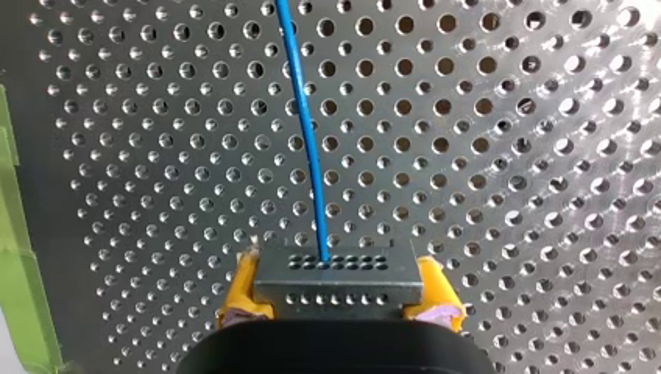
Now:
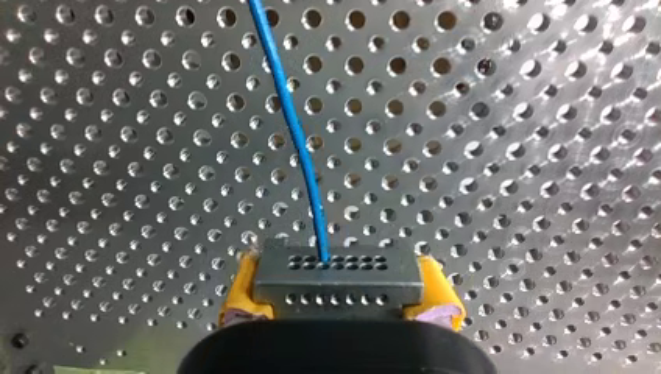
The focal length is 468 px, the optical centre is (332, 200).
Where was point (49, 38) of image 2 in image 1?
[145, 125]
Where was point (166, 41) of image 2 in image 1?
[241, 127]
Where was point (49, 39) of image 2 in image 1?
[145, 127]
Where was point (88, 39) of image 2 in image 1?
[177, 126]
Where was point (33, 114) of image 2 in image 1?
[128, 187]
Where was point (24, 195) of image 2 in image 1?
[114, 255]
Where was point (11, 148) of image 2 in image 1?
[107, 215]
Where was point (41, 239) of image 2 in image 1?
[124, 293]
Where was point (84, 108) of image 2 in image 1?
[171, 182]
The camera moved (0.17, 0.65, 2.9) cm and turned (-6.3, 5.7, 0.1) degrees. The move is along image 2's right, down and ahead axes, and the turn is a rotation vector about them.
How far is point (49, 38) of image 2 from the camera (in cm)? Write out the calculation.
Same point in image 1: (145, 125)
Lens distortion: small
Corrected for the turn = (145, 125) rotated by (6.3, -5.7, -0.1) degrees = (83, 66)
Parallax in x = 83 − 49 = 34 px
Pixels from centre = 83 − 332 = -249 px
Depth = (focal length × move right − pixels from centre × move ahead) ÷ parallax = (468 × 0.17 − (-249) × 2.9) ÷ 34 = (79.56 − (-722.1)) ÷ 34 = 801.66 ÷ 34 = 23.6 cm
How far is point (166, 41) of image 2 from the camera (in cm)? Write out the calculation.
Same point in image 1: (241, 127)
Lens distortion: small
Corrected for the turn = (241, 127) rotated by (6.3, -5.7, -0.1) degrees = (188, 71)
Parallax in y = 71 − 41 = 30 px
Pixels from centre = 71 − 200 = -129 px
Depth = (focal length × move down − pixels from centre × move ahead) ÷ parallax = (468 × 0.65 − (-129) × 2.9) ÷ 30 = (304.2 − (-374.1)) ÷ 30 = 678.3 ÷ 30 = 22.6 cm
